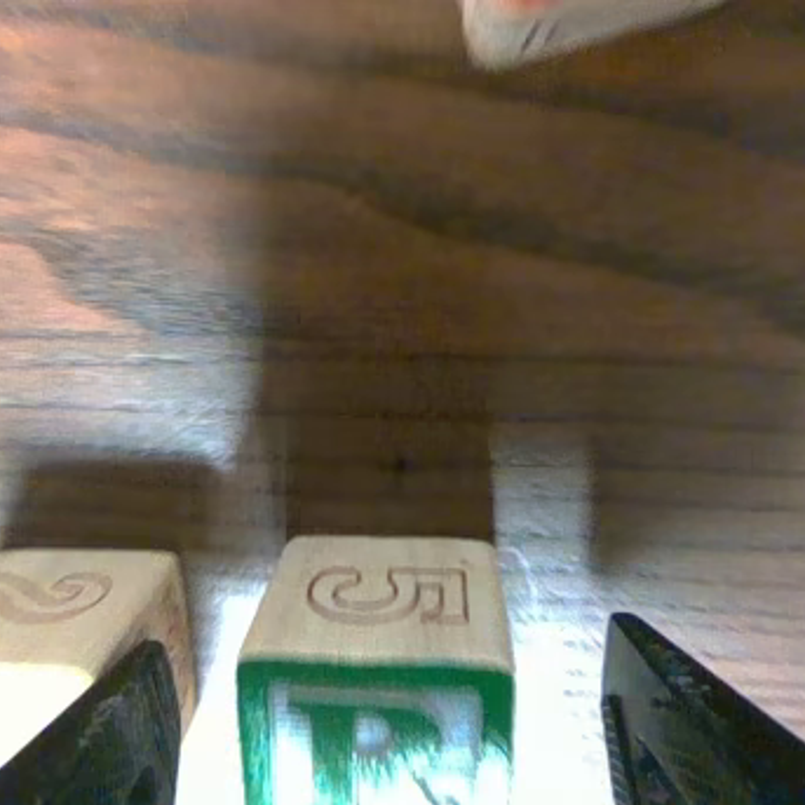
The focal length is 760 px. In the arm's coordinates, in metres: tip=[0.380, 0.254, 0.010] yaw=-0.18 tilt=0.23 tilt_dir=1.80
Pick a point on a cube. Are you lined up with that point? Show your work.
Cube: at (371, 679)
Going straight down, the gripper lands at: (366, 698)
Gap right in the image ≈ 0.002 m
Gap up in the image ≈ 0.011 m
Image right, in the arm's axes = (cos(yaw), sin(yaw)) = (cos(-0.18), sin(-0.18)) = (0.984, -0.179)
Image up, in the arm's axes = (-sin(yaw), cos(yaw)) = (0.179, 0.984)
Move = gap right * image right + gap up * image up = 0.002 * (0.984, -0.179) + 0.011 * (0.179, 0.984) = (0.004, 0.010) m
New position = tip + move = (0.380, 0.254) + (0.004, 0.010) = (0.384, 0.264) m
Distance to move = sqrt(0.004^2 + 0.010^2) = 0.011 m
Lined up (within 0.02 m)? 0.011 < 0.02, so yes
